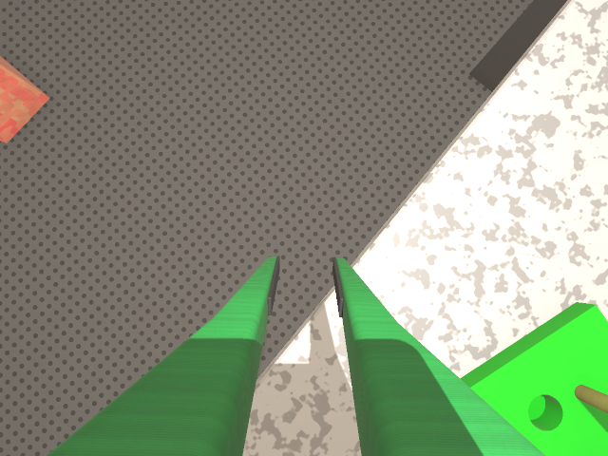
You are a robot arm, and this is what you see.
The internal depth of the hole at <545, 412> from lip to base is 1.9 centimeters.
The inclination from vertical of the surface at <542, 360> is 90°.
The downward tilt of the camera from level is 84°.
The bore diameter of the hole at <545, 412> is 2.4 centimeters.
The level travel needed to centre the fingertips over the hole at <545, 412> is 19.7 centimeters.
